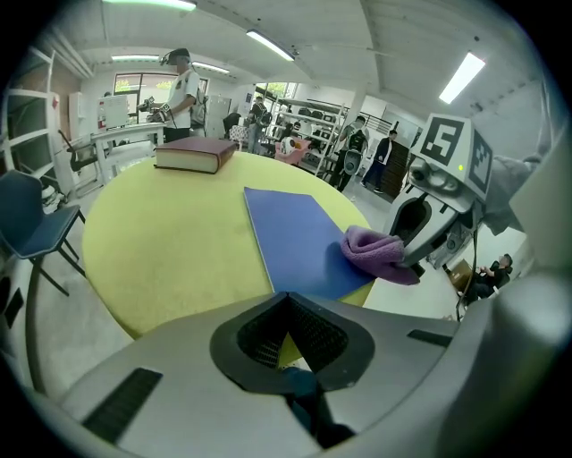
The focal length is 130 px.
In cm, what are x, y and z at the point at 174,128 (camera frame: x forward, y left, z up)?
(94.0, 110.2, 98.5)

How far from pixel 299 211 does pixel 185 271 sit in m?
0.19

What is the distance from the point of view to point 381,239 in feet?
0.50

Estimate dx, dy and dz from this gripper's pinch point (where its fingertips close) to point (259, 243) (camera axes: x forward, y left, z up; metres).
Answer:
(0.050, 0.038, 0.033)

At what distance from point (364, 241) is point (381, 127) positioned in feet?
17.71

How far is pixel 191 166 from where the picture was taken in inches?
10.05

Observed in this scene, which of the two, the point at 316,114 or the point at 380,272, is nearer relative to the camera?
the point at 380,272

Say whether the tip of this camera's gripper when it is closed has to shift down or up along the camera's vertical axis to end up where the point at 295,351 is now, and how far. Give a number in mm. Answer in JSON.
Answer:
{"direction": "down", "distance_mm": 62}

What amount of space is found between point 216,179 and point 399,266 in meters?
0.35

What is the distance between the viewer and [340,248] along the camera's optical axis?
0.19 meters

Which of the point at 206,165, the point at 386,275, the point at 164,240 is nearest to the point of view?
the point at 164,240

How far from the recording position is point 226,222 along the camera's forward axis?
0.17 meters

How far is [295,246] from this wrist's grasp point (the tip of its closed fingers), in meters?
0.07

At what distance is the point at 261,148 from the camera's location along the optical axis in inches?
138.36

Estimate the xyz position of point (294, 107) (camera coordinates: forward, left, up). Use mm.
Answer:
(3299, -297, 3603)

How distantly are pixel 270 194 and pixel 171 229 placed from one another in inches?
7.04

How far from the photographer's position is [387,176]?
3655 millimetres

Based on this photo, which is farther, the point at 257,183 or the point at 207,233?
the point at 257,183

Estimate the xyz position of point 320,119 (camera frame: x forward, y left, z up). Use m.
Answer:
(2.993, -0.957, 2.875)

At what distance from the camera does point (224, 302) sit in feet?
0.33

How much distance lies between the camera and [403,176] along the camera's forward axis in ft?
11.24

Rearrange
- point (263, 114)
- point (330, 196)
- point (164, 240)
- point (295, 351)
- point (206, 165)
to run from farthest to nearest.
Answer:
point (263, 114) → point (330, 196) → point (206, 165) → point (164, 240) → point (295, 351)

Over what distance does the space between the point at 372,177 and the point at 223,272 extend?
497.4 centimetres

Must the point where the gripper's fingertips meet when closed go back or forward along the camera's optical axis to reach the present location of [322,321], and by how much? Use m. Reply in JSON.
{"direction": "back", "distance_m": 0.047}

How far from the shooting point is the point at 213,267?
12.1 cm

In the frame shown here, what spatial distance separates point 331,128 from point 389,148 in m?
2.10

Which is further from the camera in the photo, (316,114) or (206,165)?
(316,114)
